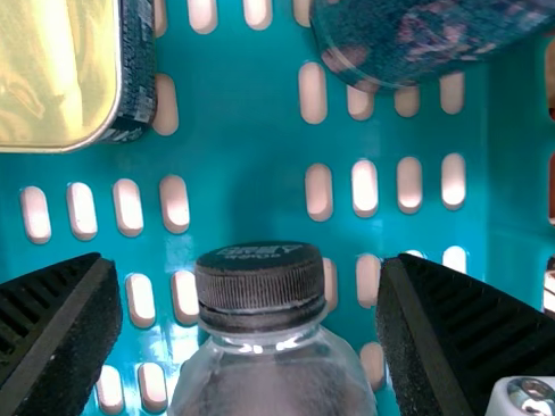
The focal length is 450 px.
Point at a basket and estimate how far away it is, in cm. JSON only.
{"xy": [246, 147], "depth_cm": 17.1}
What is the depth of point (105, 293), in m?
0.108
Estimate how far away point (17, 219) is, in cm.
17.0
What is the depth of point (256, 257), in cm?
13.3
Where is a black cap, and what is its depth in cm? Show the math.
Position in the image: (255, 286)
Opposite edges: (197, 291), (323, 283)
Apparent span = √((323 - 197)² + (291 - 283)²) = 126 px
True span ≈ 3.7 cm
Distance = focal length × true span / apparent span = 450 × 3.7 / 126 = 13.2 cm
